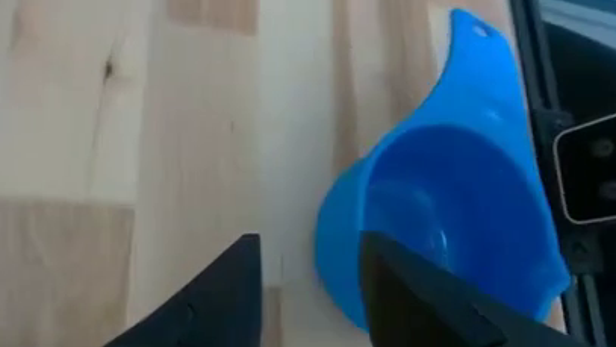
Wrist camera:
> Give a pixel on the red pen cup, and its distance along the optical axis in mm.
Not visible
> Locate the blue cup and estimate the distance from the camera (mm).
(441, 225), 199 millimeters
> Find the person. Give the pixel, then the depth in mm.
Not in view
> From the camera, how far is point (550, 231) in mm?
168 millimeters
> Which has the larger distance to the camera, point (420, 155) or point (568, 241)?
Point (568, 241)
